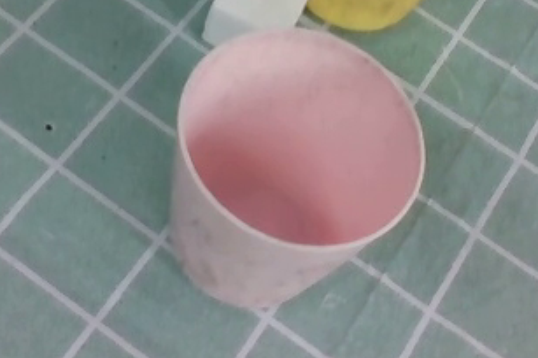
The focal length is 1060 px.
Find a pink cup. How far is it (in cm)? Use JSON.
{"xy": [300, 162], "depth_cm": 39.9}
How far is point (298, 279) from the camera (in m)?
0.349
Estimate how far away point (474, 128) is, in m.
0.457
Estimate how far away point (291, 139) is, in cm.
39.4
